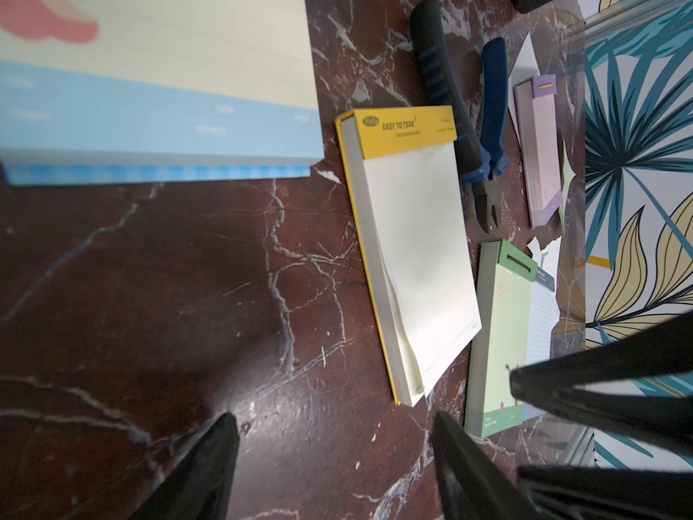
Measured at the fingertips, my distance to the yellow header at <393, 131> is 12.3 centimeters.
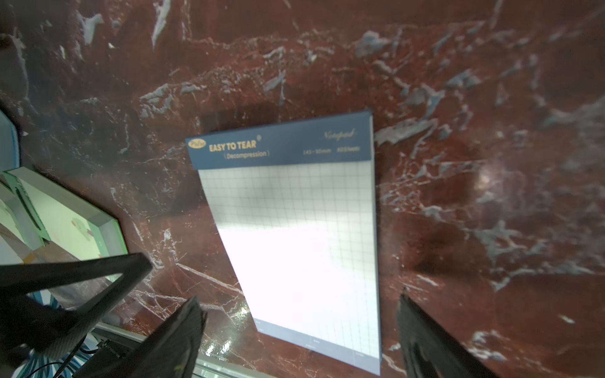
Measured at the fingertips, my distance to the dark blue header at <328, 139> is 7.0 centimeters.
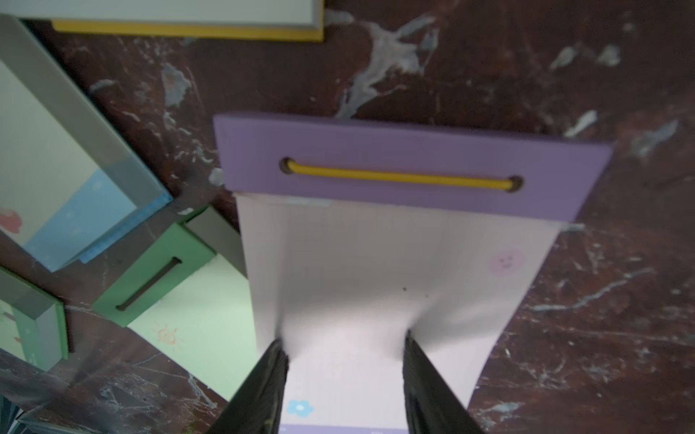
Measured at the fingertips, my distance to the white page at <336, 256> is 3.9 centimeters.
